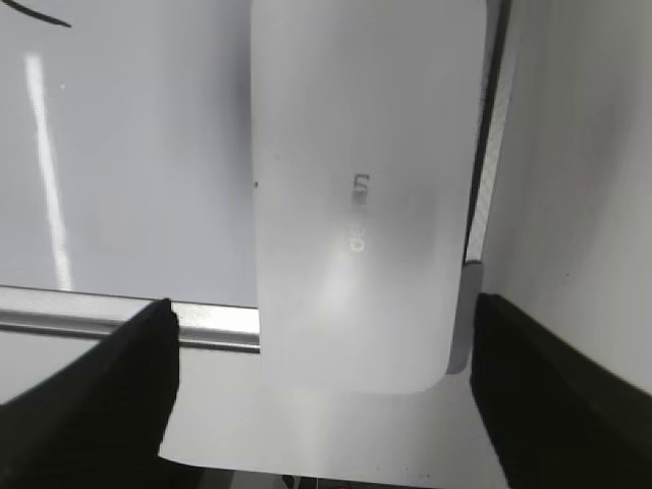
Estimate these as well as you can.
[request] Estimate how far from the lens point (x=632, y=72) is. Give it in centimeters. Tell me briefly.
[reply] The range from the camera to point (x=632, y=72) is 16.2 centimetres.
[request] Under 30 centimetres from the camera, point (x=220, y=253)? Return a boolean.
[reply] true
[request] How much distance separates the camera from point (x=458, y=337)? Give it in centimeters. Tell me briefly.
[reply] Judging by eye, point (x=458, y=337) is 18.0 centimetres from the camera.
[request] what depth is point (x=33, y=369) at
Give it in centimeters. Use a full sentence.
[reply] Relative to the camera, point (x=33, y=369) sits at a depth of 21.6 centimetres.
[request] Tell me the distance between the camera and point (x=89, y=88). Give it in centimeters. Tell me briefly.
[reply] The photo places point (x=89, y=88) at a depth of 17.3 centimetres.
